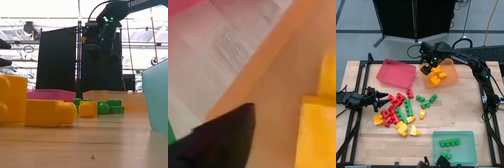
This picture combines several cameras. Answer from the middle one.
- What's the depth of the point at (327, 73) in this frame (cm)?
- roughly 22.3 cm
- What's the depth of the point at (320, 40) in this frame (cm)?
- roughly 23.0 cm
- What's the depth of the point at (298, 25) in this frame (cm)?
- roughly 23.2 cm
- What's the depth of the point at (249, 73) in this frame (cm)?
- roughly 23.4 cm
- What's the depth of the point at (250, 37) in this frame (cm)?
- roughly 25.0 cm
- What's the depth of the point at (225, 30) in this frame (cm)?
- roughly 25.5 cm
